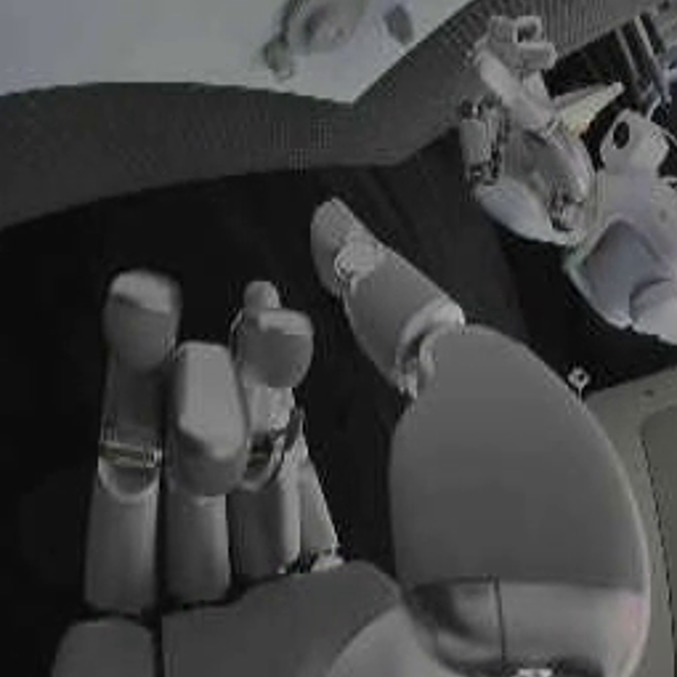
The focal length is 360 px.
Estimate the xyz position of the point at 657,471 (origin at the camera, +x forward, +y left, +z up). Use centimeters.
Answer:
(141.4, -173.1, -55.6)

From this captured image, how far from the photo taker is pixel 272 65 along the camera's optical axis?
218mm

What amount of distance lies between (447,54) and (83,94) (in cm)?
37.4

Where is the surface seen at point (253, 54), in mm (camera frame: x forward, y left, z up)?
(217, 59, 160)

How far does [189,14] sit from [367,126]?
0.347 m

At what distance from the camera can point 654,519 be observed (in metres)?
1.335

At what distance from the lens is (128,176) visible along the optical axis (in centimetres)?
26.0

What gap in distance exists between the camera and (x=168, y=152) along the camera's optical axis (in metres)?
0.269

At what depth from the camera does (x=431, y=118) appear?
1.839ft

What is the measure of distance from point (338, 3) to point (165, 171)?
19.3 centimetres

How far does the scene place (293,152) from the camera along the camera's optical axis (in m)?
0.425

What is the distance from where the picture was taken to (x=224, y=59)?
20.6 centimetres

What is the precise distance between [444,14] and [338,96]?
0.412 ft

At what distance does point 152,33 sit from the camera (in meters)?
0.152

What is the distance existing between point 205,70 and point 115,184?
11.8 centimetres

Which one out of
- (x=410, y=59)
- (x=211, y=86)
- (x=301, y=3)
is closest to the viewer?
(x=301, y=3)

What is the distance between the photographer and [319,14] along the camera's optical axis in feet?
0.632

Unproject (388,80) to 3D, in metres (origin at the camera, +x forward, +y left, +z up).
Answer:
(0.367, -0.057, 0.236)

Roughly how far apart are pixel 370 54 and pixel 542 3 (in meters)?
0.231

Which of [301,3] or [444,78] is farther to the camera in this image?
[444,78]

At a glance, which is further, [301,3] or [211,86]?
[211,86]

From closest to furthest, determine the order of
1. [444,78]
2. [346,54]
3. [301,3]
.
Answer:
[301,3] < [346,54] < [444,78]

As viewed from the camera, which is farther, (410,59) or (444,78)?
(444,78)
